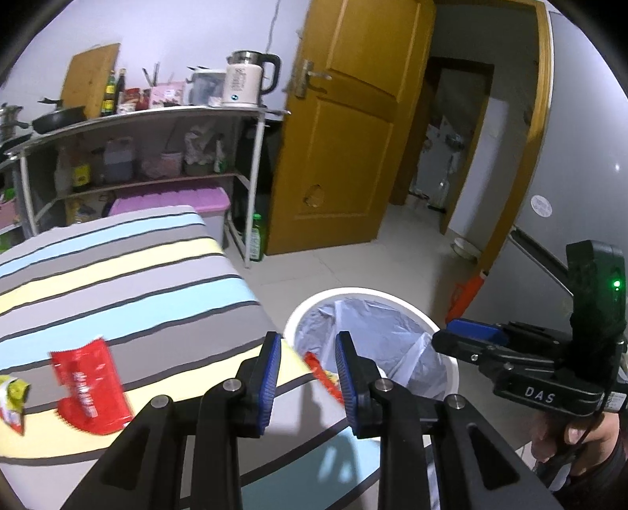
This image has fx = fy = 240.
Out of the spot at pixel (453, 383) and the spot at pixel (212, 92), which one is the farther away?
the spot at pixel (212, 92)
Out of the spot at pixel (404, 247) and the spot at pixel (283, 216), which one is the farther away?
the spot at pixel (404, 247)
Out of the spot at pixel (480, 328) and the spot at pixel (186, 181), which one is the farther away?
the spot at pixel (186, 181)
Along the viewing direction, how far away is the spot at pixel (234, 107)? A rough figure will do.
0.70 meters
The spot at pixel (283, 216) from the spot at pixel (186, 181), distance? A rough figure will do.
0.54 meters
